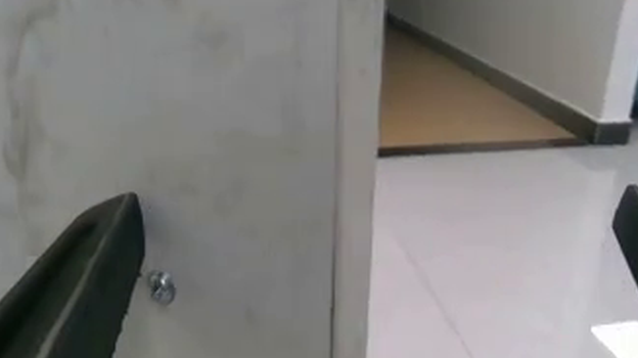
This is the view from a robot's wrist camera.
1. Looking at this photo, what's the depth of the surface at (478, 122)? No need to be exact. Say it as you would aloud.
Two hundred nine centimetres.
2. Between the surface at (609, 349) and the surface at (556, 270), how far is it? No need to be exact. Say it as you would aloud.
Twenty-six centimetres.
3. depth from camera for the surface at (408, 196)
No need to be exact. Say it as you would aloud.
One hundred sixty-six centimetres.
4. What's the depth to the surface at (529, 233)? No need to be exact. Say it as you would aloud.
One hundred forty-eight centimetres.
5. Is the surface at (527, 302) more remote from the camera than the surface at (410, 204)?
No.
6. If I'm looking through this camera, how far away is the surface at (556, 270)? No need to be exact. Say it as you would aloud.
One hundred thirty-three centimetres.
